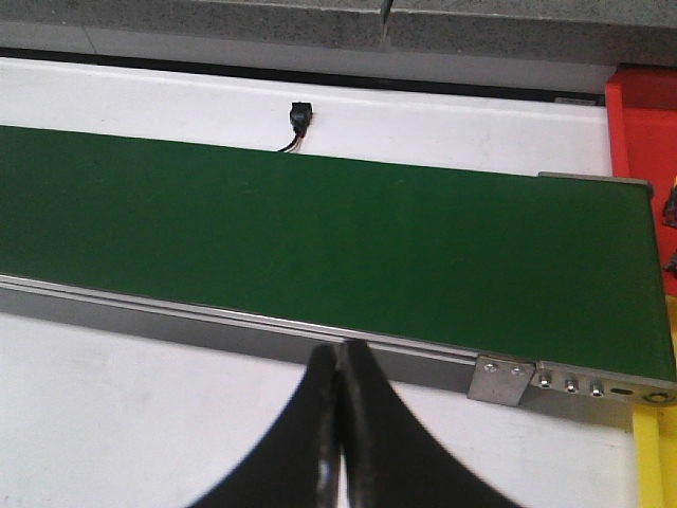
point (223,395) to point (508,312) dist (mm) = 211
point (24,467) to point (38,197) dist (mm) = 205
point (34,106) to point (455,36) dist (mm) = 479
